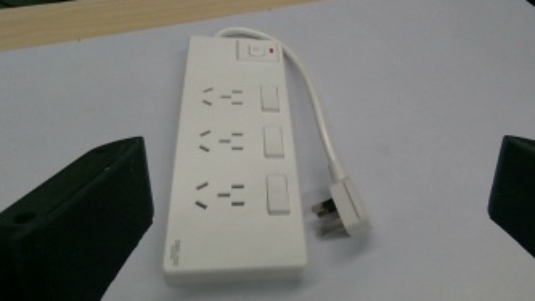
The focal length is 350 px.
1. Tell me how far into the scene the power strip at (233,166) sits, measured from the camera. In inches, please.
The camera is 9.5 in from the power strip at (233,166).
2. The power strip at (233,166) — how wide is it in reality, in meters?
That'd be about 0.083 m.
